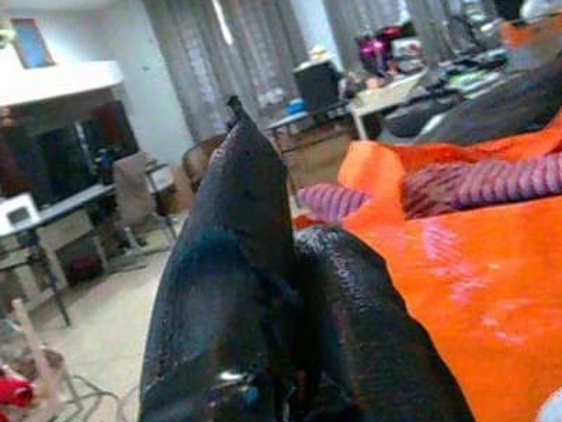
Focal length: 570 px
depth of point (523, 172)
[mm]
approx. 322 mm
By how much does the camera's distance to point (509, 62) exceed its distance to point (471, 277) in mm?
approx. 694 mm
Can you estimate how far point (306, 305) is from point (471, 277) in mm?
approx. 217 mm
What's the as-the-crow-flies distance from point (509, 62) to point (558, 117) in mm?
approx. 597 mm
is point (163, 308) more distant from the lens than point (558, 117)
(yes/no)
no
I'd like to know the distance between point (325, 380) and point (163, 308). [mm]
approx. 20 mm
